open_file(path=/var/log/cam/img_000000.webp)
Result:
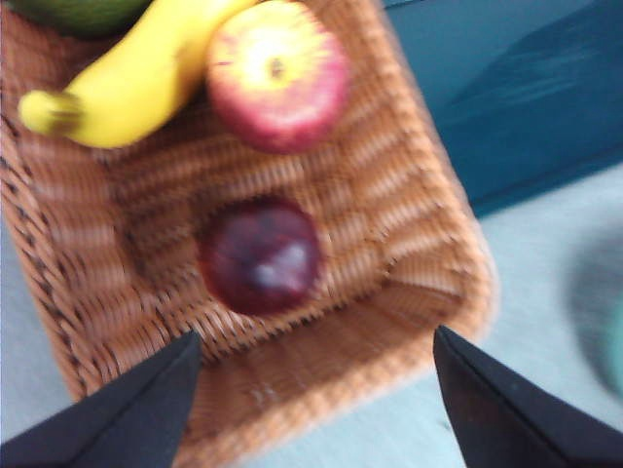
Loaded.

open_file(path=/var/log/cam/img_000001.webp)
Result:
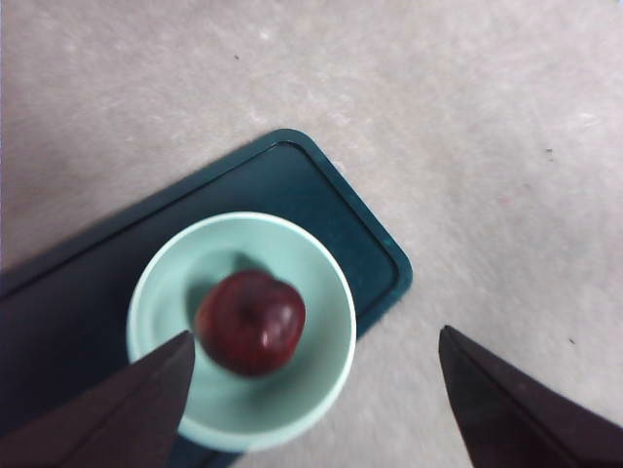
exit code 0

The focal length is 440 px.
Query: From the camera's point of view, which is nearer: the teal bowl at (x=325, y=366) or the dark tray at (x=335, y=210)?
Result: That's the teal bowl.
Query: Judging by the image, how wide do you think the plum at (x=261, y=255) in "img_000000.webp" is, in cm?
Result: Best guess: 5.7 centimeters.
